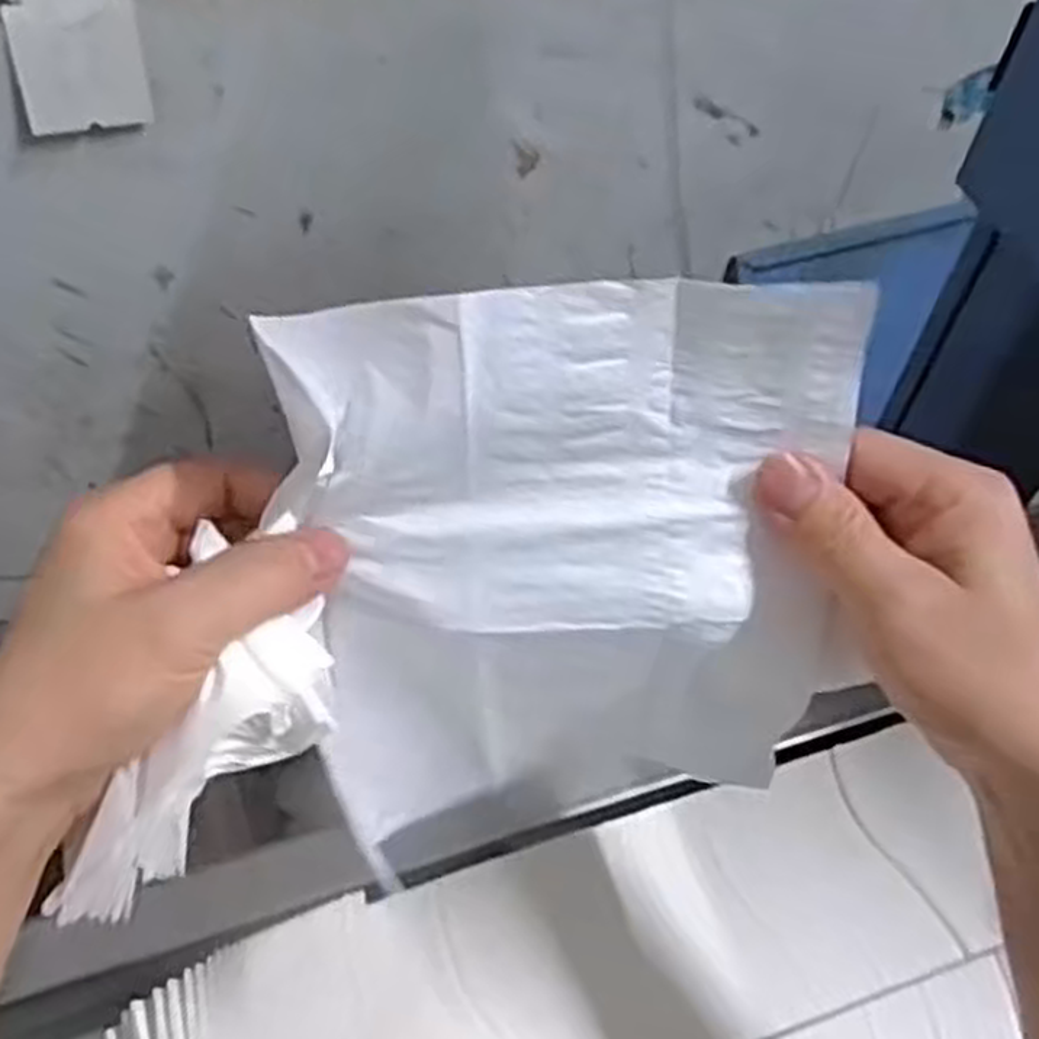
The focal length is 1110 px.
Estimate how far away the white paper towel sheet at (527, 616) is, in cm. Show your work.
Edges: (250, 318), (874, 318)
Real size ≈ 20.1 cm
Apparent size = 874 − 250 = 624 px
Depth = focal length × real size ÷ apparent size = 1110 × 20.1 ÷ 624 = 35.8 cm
